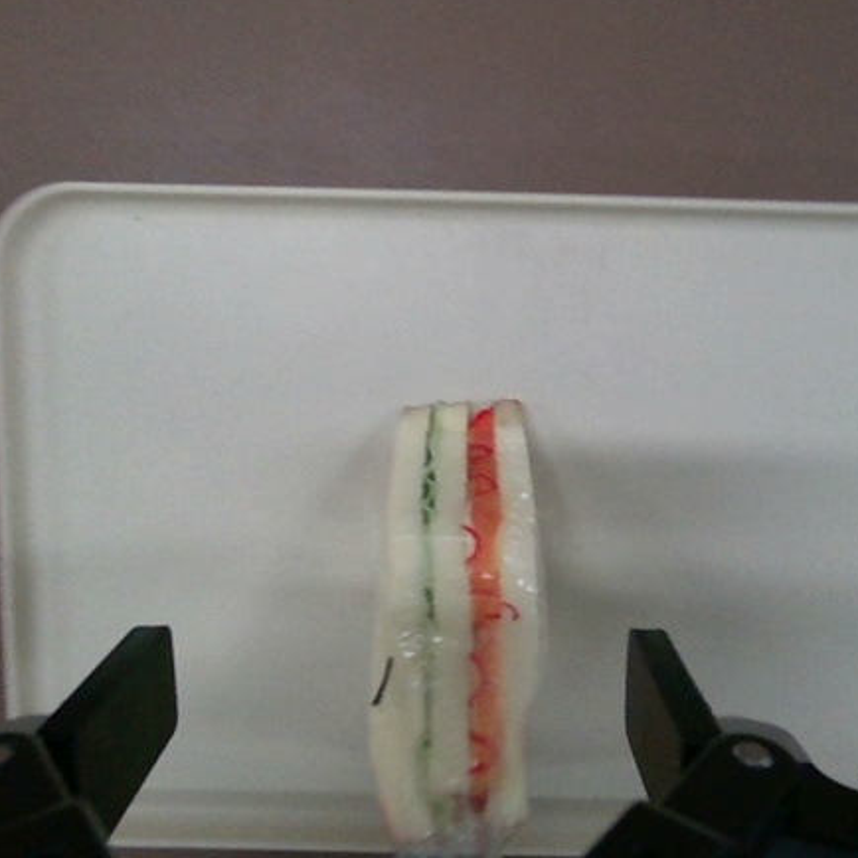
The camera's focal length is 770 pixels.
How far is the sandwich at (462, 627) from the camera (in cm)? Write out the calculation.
Physical size ≈ 5.2 cm
Endpoints: (375, 620), (540, 635)
Size in pixels = sqrt((540 - 375)^2 + (635 - 620)^2) = 166 px
Depth = focal length * physical size / size in pixels = 770 * 5.2 / 166 = 24.1 cm
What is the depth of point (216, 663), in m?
0.309
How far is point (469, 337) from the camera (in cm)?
29.6
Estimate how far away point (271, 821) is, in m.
0.317
